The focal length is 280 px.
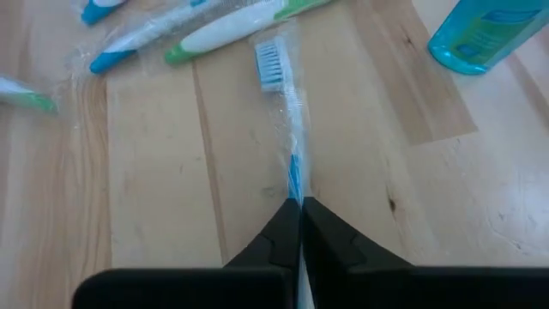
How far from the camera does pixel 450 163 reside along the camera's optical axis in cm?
13.0

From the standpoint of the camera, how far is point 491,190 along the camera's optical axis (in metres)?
0.13

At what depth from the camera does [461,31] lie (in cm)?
13.2

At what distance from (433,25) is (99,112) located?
18.7 centimetres

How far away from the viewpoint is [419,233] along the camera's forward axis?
119 millimetres

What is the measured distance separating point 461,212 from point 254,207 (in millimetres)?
92

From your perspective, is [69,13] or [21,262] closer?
[21,262]

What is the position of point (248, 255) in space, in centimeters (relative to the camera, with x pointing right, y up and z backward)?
(-0.6, -2.2, -6.3)

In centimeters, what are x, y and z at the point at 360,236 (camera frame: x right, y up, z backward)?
(2.2, -2.1, -7.3)

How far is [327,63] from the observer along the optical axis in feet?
0.48

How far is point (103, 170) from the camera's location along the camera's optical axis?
0.406ft

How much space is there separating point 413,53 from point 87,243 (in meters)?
0.18

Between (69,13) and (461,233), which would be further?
(69,13)

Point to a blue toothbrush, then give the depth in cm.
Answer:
(294, 128), 13.3 cm

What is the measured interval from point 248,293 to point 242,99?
114 millimetres

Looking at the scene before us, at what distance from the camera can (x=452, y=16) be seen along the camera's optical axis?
5.27 inches

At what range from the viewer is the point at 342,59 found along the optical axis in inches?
5.85
